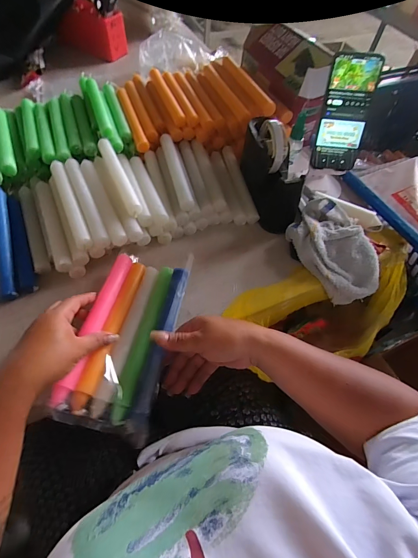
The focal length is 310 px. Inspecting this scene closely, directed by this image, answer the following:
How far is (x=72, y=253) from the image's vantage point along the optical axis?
0.436 m

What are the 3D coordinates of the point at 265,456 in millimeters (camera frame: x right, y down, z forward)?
(45, 141, 244)

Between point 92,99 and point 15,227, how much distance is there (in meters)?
0.312

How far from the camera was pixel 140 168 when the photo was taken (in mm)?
550

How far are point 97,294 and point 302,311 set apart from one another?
42.7 centimetres

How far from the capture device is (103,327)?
1.284ft

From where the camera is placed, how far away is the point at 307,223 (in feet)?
1.578

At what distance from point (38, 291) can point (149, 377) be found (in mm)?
215

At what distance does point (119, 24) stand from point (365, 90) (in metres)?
0.723

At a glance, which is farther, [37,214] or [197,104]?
[197,104]

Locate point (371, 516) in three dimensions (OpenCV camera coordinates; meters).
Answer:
(0.101, 0.147, 0.190)

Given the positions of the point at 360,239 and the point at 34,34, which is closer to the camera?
the point at 360,239

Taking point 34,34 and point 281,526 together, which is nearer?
point 281,526

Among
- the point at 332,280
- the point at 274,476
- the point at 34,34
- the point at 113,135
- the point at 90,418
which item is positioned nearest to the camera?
the point at 274,476

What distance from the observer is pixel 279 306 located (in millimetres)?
461

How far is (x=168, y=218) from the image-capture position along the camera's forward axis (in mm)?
473

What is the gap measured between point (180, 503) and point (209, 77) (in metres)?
0.730

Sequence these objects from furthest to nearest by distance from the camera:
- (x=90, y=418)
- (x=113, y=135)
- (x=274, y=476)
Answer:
1. (x=113, y=135)
2. (x=90, y=418)
3. (x=274, y=476)

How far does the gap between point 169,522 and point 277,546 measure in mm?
79

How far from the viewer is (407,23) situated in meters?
1.248

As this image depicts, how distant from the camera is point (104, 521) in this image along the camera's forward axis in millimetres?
231

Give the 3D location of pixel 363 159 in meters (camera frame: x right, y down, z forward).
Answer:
(0.456, -0.354, 0.906)

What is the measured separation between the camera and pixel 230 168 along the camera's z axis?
1.943ft
